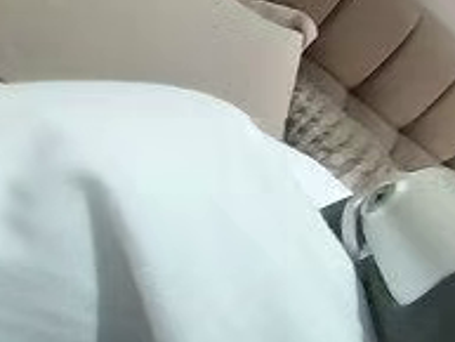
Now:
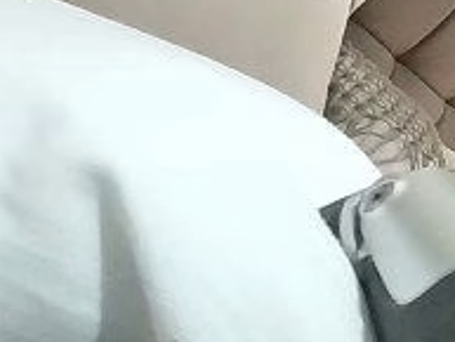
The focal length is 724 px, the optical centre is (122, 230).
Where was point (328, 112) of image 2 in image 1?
[289, 144]
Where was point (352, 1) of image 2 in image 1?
[304, 38]
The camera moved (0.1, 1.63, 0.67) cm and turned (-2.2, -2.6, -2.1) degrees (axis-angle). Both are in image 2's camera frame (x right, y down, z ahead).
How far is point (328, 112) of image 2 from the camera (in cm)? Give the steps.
Match in image 1: (289, 144)
Lens distortion: small
Corrected for the turn = (289, 144) rotated by (2.2, 2.6, 2.1) degrees = (329, 121)
Shift in y = 121 - 112 = 9 px, too small to triangulate
Estimated depth ≈ 121.6 cm
